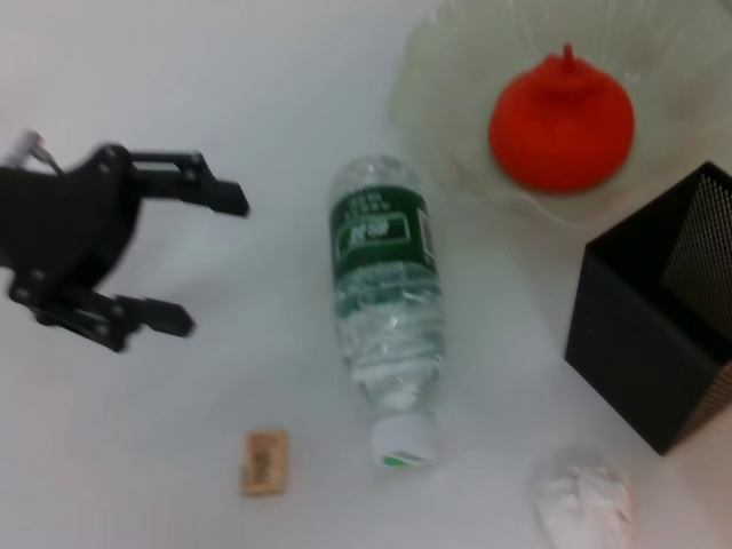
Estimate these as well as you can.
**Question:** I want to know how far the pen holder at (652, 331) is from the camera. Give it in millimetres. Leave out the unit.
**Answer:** 281

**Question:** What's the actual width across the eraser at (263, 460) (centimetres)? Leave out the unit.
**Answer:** 2.5

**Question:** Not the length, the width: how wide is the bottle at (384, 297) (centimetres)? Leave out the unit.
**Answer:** 5.8

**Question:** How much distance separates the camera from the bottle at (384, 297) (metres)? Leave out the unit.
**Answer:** 0.355

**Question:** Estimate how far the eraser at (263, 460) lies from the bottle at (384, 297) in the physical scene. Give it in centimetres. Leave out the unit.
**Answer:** 10.9

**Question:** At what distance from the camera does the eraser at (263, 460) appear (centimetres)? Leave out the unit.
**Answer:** 37.0

